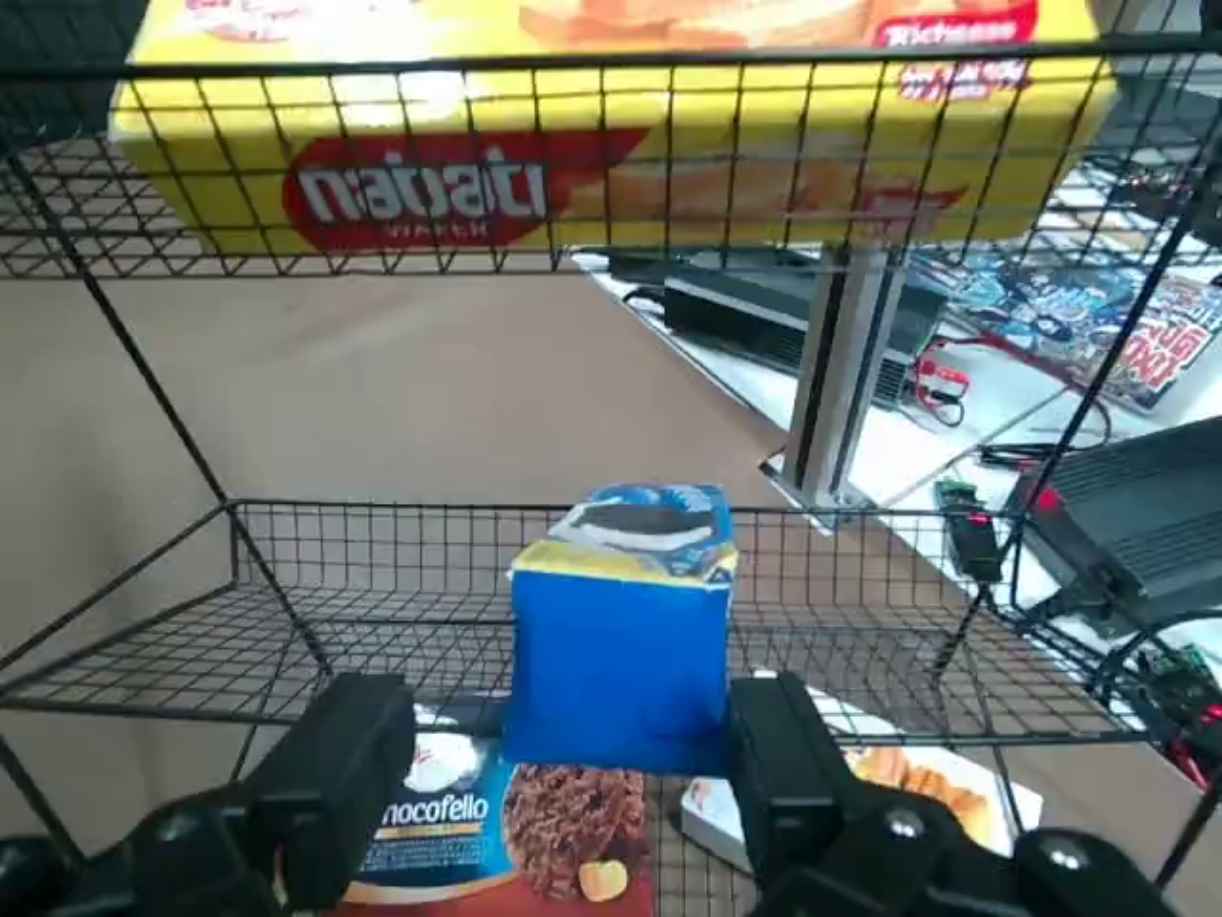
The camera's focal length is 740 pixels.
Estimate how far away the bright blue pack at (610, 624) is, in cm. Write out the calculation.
Real size ~ 5.3 cm
Endpoints: (517, 620), (727, 631)
Apparent size = sqrt((727 - 517)**2 + (631 - 620)**2) = 210 px
Distance = focal length * real size / apparent size = 740 * 5.3 / 210 = 18.7 cm
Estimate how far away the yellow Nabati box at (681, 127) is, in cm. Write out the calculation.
Real size ~ 19.1 cm
Endpoints: (111, 127), (1095, 127)
Apparent size = 1095 - 111 = 984 px
Distance = focal length * real size / apparent size = 740 * 19.1 / 984 = 14.4 cm
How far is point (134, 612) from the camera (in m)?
0.530
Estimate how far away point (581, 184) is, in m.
0.154
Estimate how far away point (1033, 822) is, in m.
0.360
